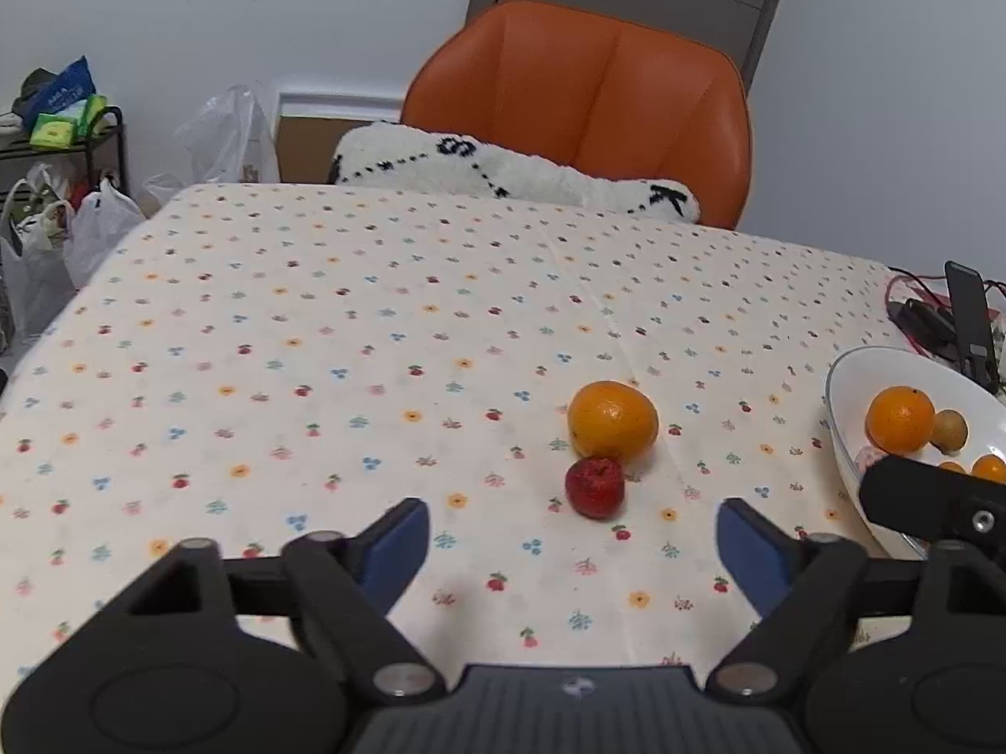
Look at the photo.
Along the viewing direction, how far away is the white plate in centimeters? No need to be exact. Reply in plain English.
That's 31 cm.
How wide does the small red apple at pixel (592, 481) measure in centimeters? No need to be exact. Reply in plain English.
The small red apple at pixel (592, 481): about 2 cm.
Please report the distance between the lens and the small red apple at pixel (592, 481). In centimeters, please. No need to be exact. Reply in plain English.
Its depth is about 22 cm.
